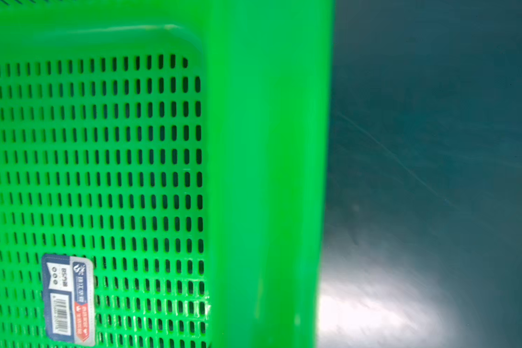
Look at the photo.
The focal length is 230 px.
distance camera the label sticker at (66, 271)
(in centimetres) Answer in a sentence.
The label sticker at (66, 271) is at a depth of 13.6 centimetres.

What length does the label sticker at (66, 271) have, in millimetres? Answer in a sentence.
The estimate for the length of the label sticker at (66, 271) is 51 millimetres.

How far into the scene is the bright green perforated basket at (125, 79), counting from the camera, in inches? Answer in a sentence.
The camera is separated from the bright green perforated basket at (125, 79) by 4.8 inches.

